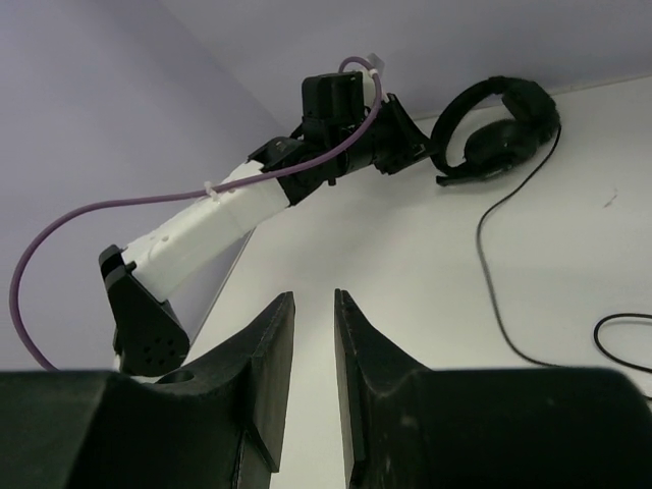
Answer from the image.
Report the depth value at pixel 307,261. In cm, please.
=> 71.2 cm
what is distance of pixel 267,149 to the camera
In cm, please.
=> 47.0 cm
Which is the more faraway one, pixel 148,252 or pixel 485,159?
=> Pixel 485,159
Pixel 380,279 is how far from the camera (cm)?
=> 58.5 cm
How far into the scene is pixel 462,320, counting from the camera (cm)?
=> 47.4 cm
